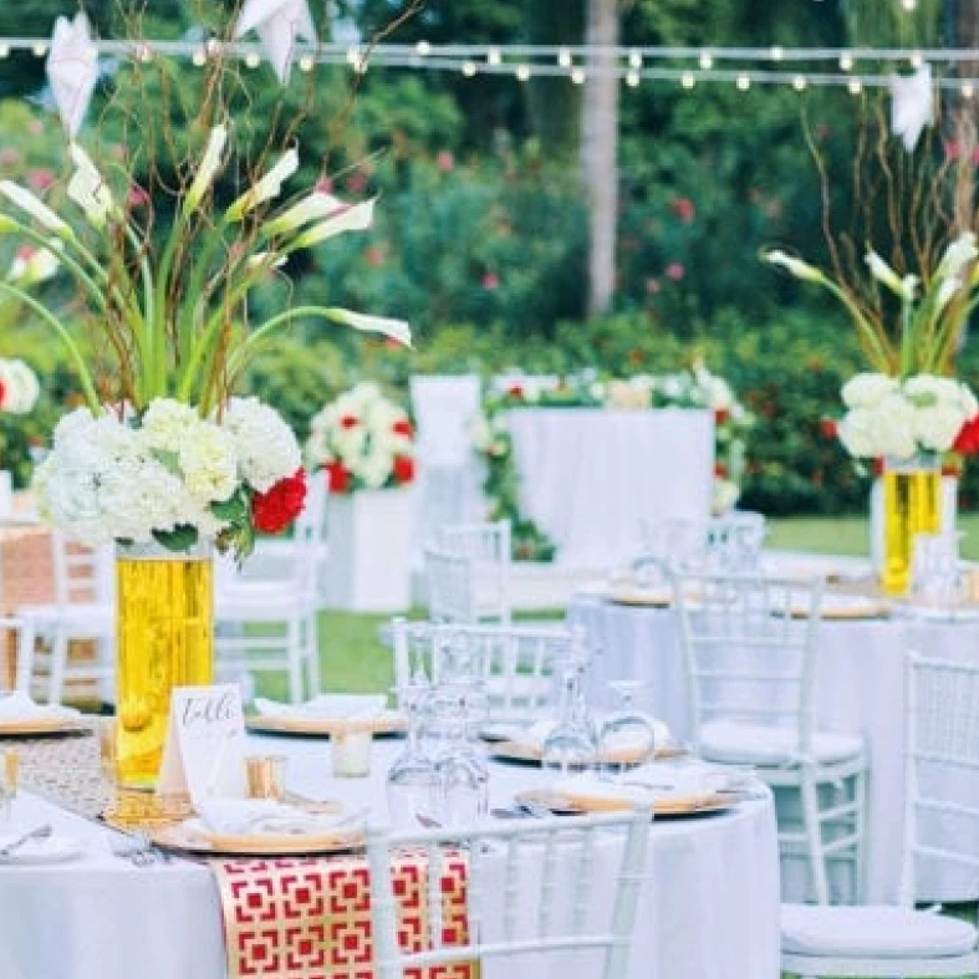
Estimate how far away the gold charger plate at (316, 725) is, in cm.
550.8
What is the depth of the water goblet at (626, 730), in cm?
507.8
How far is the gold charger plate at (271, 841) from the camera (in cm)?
435.5
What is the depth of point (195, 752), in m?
4.809
